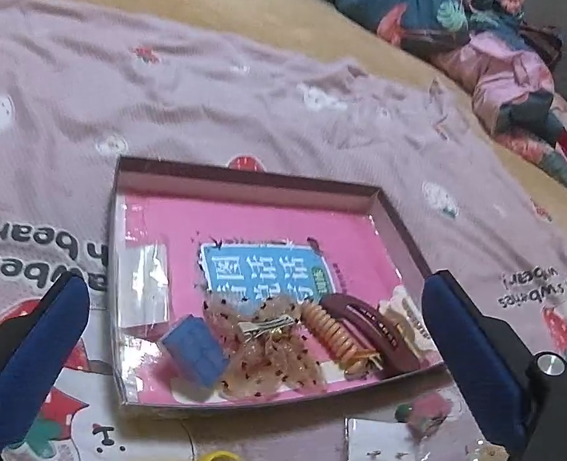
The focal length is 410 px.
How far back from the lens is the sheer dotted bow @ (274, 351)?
0.289 metres
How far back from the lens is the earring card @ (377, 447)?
0.282 metres
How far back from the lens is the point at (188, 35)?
0.608 metres
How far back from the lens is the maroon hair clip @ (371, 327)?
0.345 metres
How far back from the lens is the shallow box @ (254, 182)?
0.416 metres
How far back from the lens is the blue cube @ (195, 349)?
0.258 metres
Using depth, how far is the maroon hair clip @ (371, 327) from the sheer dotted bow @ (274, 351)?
0.099 metres
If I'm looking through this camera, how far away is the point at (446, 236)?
0.506 metres
